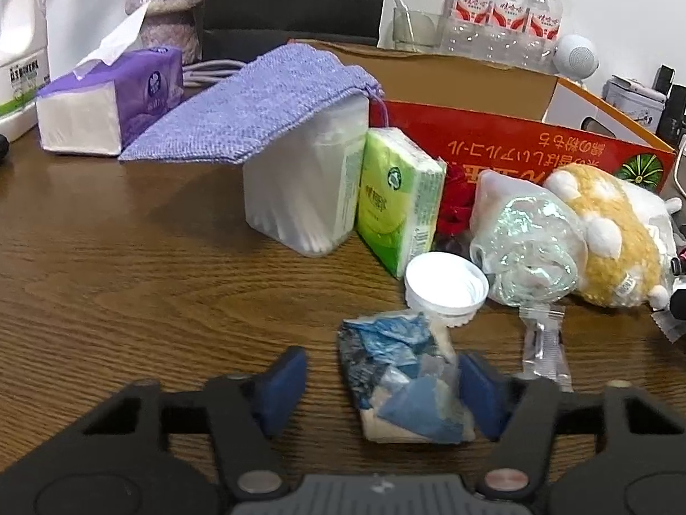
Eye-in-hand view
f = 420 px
line length the green tissue pack seen at (400, 195) to the purple cloth seen at (237, 116): 83mm.
real length of the green tissue pack seen at (400, 195): 68mm.
the cardboard box seen at (513, 121) depth: 255mm.
